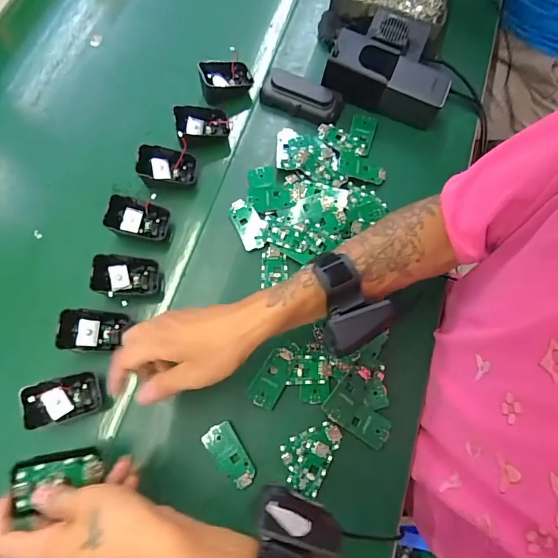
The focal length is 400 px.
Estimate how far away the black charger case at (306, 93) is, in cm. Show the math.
Endpoints: (262, 84), (341, 112)
Real size ≈ 11.0 cm
Size in pixels = sqrt((341 - 262)^2 + (112 - 84)^2) = 84 px
Distance = focal length * real size / size in pixels = 400 * 11.0 / 84 = 52.4 cm
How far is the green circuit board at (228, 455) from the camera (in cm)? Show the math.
Endpoints: (212, 426), (248, 487)
Real size ≈ 7.2 cm
Size in pixels = sqrt((248 - 212)^2 + (487 - 426)^2) = 71 px
Distance = focal length * real size / size in pixels = 400 * 7.2 / 71 = 40.6 cm
